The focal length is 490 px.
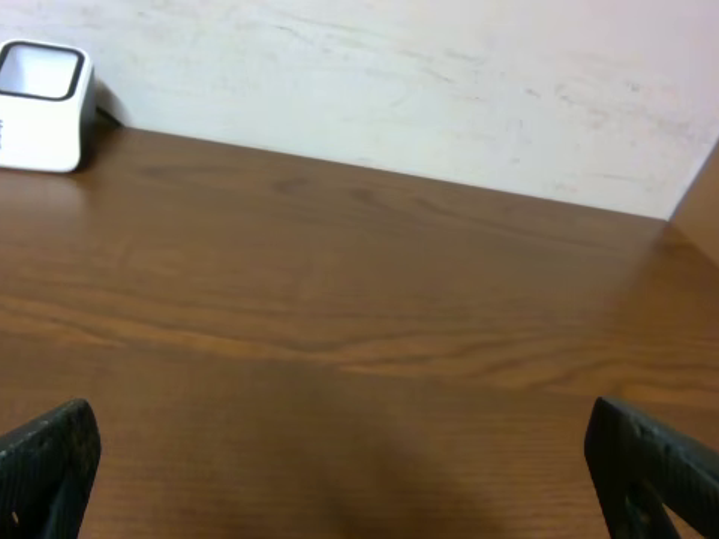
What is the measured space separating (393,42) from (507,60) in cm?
13.3

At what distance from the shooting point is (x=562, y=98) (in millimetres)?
586

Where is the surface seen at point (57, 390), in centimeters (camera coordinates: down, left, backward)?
(6.8, 17.1, -26.6)

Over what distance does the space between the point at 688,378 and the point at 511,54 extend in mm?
375

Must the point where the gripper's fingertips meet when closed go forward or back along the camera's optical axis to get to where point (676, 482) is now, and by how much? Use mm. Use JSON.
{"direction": "back", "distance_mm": 25}

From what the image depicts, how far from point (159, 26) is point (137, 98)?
0.278 ft

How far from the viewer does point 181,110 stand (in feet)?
1.82

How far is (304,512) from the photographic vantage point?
0.802 ft

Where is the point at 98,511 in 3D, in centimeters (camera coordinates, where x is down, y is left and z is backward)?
(11.3, 12.3, -22.1)

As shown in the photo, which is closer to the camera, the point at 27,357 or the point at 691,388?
the point at 27,357

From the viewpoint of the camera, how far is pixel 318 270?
1.362 feet

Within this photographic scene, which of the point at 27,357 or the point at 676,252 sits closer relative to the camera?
the point at 27,357

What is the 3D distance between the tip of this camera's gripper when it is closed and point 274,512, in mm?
174

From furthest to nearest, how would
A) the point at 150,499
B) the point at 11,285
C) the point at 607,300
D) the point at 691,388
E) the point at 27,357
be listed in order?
the point at 607,300 → the point at 691,388 → the point at 11,285 → the point at 27,357 → the point at 150,499

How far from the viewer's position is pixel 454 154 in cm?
61.6

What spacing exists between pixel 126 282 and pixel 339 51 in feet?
1.13

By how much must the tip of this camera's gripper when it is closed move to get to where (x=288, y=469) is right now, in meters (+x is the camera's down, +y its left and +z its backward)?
(0.074, 0.034, -0.166)

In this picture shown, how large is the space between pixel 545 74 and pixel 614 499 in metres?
0.58

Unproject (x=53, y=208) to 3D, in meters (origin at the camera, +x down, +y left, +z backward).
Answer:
(-0.052, 0.263, -0.401)

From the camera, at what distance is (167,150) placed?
53.3 centimetres

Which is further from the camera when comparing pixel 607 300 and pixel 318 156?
pixel 318 156

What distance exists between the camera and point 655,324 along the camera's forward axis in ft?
1.53

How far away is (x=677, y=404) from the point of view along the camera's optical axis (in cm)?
38.0

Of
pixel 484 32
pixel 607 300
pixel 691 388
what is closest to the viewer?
pixel 691 388

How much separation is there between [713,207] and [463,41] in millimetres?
383

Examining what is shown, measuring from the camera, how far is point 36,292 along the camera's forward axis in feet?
1.05

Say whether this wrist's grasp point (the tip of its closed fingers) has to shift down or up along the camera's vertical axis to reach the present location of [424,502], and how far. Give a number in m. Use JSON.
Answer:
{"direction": "down", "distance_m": 0.092}
